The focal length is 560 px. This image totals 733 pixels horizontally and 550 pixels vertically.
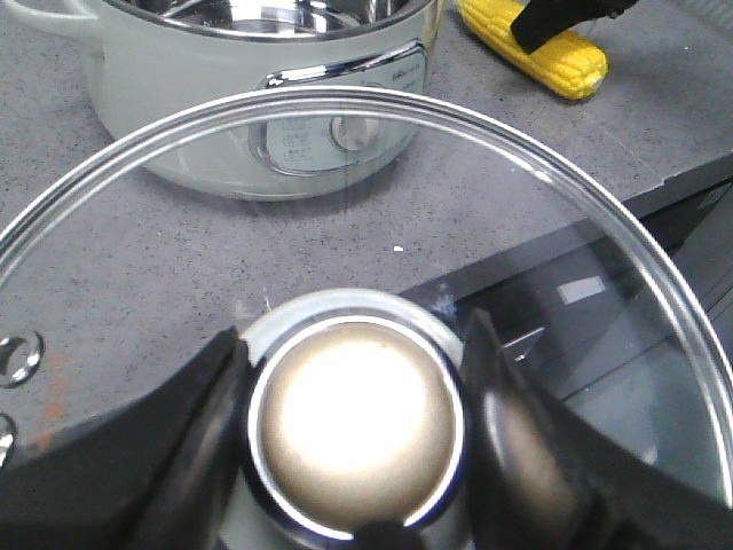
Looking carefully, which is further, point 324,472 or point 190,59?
point 190,59

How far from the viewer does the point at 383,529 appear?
0.072m

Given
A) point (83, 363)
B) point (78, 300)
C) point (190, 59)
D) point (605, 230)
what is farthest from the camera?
point (78, 300)

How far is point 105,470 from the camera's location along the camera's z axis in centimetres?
6.9

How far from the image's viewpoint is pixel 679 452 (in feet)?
0.612

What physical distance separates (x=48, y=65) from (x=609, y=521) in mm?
531

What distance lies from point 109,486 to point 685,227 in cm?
72.8

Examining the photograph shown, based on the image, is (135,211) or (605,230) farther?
(135,211)

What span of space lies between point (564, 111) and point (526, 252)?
0.573 feet

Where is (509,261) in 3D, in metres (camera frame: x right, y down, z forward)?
(0.102, 0.009, 0.405)

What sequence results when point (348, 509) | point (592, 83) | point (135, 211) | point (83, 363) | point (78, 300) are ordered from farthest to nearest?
point (592, 83) → point (135, 211) → point (78, 300) → point (83, 363) → point (348, 509)

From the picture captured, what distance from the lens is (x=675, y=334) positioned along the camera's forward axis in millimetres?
179

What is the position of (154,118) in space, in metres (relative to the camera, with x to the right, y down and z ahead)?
(-0.126, -0.078, 0.335)

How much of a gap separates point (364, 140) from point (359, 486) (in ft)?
0.876

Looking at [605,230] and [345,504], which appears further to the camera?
[605,230]

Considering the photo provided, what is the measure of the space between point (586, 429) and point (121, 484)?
64 mm

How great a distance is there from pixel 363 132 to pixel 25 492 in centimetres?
28.9

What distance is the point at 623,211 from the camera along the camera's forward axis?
176 mm

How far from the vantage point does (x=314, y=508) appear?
9.7 centimetres

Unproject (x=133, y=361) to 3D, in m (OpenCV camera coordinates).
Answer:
(-0.133, 0.064, 0.321)

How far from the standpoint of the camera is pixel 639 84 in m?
0.556

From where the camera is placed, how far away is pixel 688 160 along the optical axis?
485mm

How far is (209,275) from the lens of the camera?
0.363m
